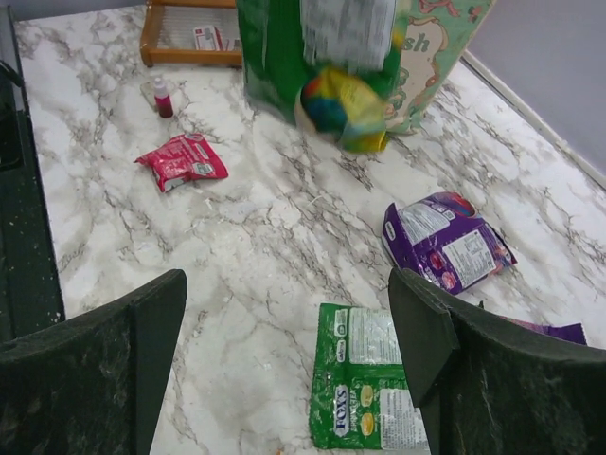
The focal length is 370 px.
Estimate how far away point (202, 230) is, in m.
0.439
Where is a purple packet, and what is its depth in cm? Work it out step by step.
Position in the image: (438, 237)
Edge pixels: (422, 199), (468, 288)
Size in pixels = √((468 - 422)² + (288 - 199)²) = 100 px
True size ≈ 11.5 cm
Depth = focal length · true size / size in pixels = 370 · 11.5 / 100 = 42.5 cm
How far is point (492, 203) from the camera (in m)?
0.505
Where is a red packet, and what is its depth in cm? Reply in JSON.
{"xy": [186, 158], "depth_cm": 47.2}
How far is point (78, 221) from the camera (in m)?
0.431
